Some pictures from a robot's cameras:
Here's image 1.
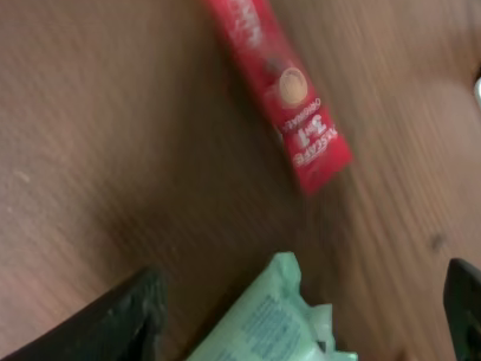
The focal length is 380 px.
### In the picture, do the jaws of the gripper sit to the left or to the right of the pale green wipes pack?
right

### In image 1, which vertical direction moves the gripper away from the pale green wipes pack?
up

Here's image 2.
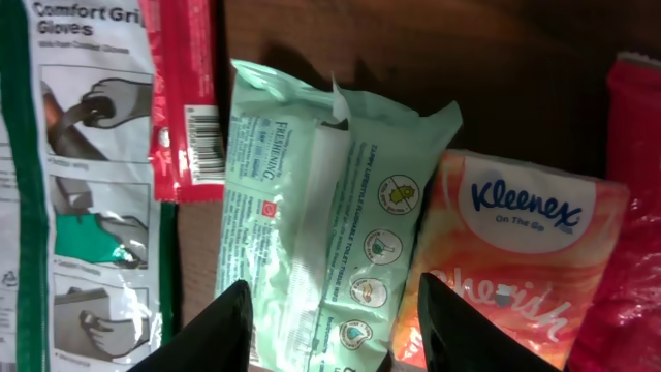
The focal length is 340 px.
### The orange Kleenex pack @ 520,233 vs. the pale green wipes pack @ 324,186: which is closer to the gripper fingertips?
the pale green wipes pack

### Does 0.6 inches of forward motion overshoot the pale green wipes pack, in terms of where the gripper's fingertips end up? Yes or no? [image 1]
no

